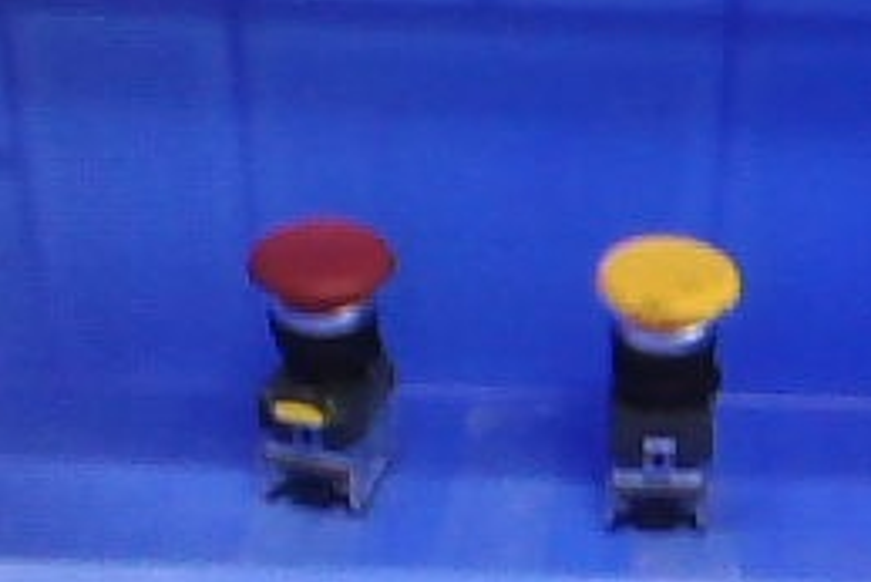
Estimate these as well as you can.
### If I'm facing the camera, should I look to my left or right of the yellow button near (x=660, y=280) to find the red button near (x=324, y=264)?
Right.

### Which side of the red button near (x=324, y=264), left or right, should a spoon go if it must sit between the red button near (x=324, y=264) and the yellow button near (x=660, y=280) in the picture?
Right.

